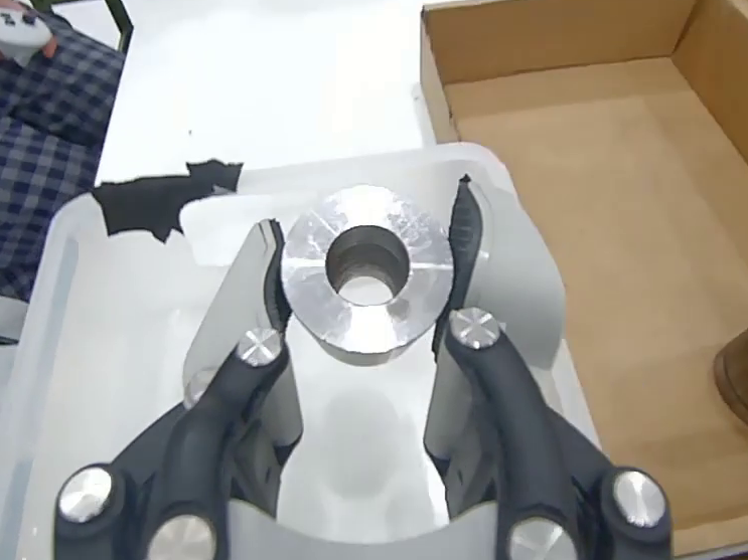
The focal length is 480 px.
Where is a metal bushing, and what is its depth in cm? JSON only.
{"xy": [357, 232], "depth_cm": 11.2}
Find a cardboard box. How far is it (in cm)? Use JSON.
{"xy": [703, 148], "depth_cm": 32.2}
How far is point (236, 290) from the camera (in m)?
0.101
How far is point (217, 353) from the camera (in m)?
0.090
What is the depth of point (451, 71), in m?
0.365
